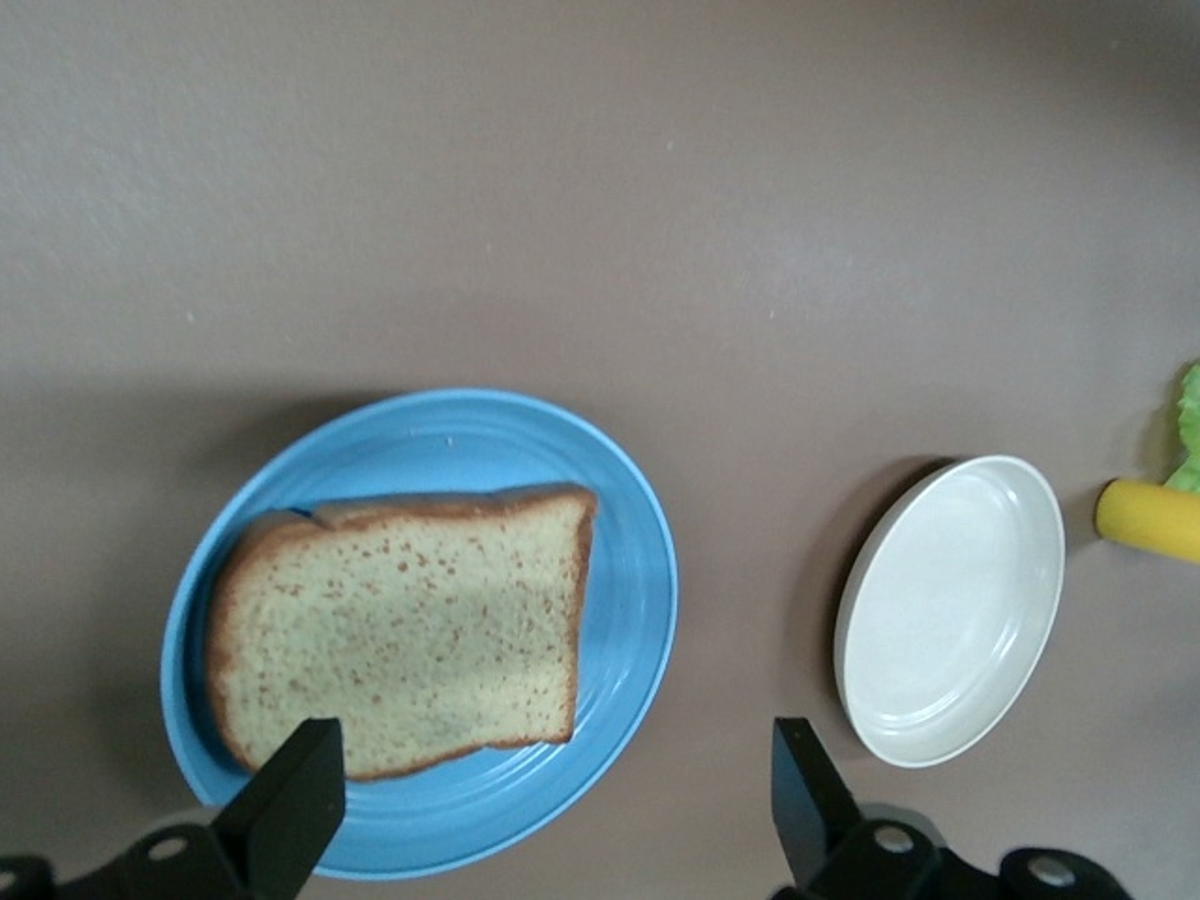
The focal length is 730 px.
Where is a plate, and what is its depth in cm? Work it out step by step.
Pixel: (957, 580)
Edges: (875, 753), (1021, 461)
Size in pixels = √((1021 − 875)² + (753 − 461)²) = 326 px
True size ≈ 19.7 cm
Depth = focal length × true size / size in pixels = 730 × 19.7 / 326 = 44.1 cm
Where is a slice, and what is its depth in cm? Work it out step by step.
Pixel: (415, 619)
Edges: (204, 651), (580, 624)
Size in pixels = √((580 − 204)² + (651 − 624)²) = 377 px
True size ≈ 13.9 cm
Depth = focal length × true size / size in pixels = 730 × 13.9 / 377 = 26.9 cm
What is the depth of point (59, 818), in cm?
24.9
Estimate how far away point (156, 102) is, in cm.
22.3
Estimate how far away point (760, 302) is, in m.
0.348
